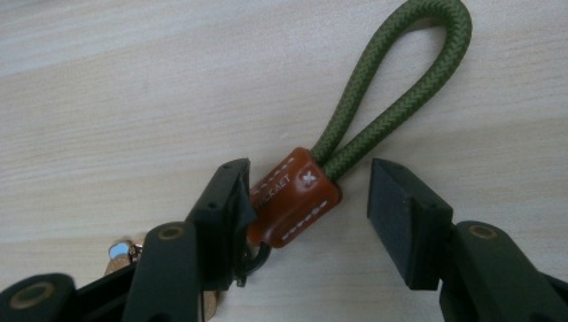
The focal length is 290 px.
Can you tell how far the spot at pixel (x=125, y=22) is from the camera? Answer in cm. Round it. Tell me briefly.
The spot at pixel (x=125, y=22) has a depth from the camera of 12 centimeters.
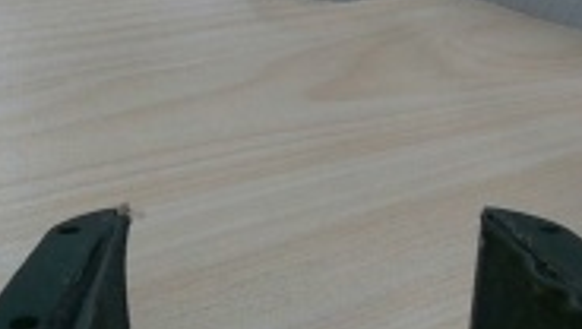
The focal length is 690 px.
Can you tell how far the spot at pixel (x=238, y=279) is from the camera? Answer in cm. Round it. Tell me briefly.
The spot at pixel (x=238, y=279) has a depth from the camera of 16 centimeters.
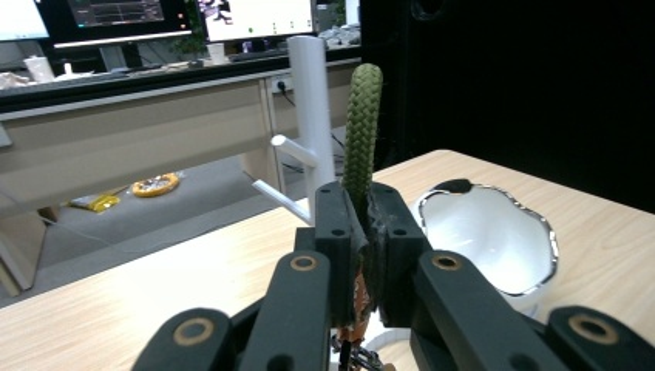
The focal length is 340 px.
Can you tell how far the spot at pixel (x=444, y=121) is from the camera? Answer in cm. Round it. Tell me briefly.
The spot at pixel (x=444, y=121) has a depth from the camera of 138 centimeters.
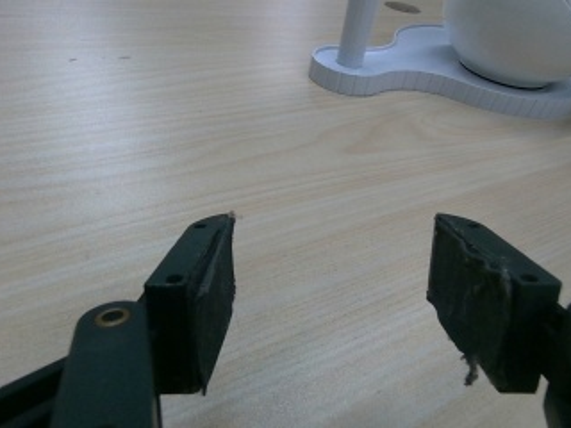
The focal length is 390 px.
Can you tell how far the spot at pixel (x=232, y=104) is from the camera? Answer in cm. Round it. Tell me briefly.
The spot at pixel (x=232, y=104) has a depth from the camera of 25 centimeters.
